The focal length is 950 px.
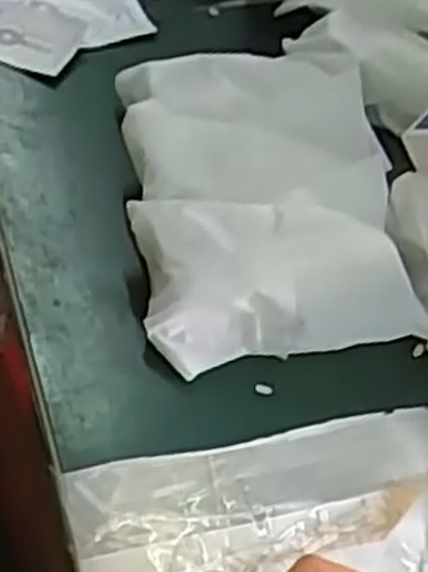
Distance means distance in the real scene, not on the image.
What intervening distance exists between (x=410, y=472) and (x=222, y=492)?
8.0cm

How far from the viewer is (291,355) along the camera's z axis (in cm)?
43.5

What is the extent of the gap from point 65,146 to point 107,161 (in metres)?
0.03

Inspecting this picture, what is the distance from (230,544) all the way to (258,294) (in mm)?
109

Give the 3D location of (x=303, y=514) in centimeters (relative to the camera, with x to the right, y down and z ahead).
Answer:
(3.6, 9.1, 37.8)

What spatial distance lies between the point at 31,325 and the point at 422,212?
0.611 ft

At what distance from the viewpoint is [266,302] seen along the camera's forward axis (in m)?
0.42

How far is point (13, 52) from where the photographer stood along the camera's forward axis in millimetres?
567

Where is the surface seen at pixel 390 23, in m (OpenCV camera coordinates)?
(0.096, -0.142, 0.564)

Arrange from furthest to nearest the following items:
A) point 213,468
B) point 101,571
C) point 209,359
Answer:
point 209,359
point 213,468
point 101,571

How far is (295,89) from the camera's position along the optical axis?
1.637 ft

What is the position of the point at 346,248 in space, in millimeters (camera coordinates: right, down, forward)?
(59, -16, 442)

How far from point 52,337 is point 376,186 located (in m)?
0.17

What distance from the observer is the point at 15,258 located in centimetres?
45.6

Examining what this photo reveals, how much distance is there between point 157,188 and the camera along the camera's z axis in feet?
1.47

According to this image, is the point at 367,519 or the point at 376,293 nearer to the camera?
the point at 367,519

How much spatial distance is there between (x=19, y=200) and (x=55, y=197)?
0.02m

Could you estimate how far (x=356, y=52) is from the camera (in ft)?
1.77

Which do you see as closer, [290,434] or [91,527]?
[91,527]

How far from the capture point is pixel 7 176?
19.82 inches

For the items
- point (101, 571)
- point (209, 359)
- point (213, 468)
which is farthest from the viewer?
point (209, 359)

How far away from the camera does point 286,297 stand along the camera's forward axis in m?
0.42
